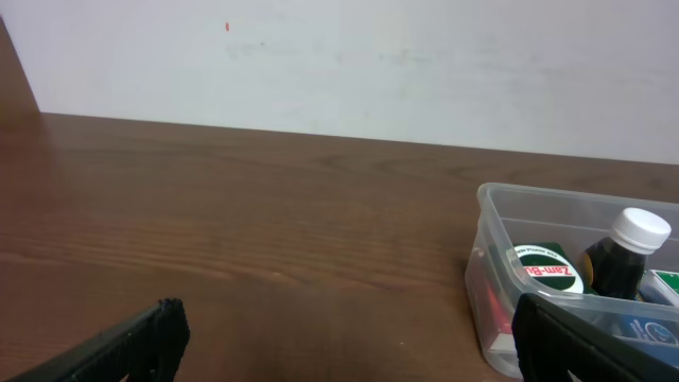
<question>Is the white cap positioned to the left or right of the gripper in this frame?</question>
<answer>Right.</answer>
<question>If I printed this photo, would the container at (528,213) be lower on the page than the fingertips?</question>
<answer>No.</answer>
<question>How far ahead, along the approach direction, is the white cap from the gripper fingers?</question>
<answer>0.128 metres.</answer>
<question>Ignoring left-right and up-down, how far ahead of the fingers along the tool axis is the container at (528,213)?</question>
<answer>0.201 metres.</answer>
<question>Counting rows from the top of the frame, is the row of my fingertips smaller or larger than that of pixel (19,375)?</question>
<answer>Smaller.</answer>
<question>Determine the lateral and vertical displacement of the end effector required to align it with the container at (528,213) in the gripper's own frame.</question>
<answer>Right by 0.170 metres, then down by 0.083 metres.</answer>
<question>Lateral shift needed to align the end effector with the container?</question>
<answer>Right by 0.170 metres.</answer>
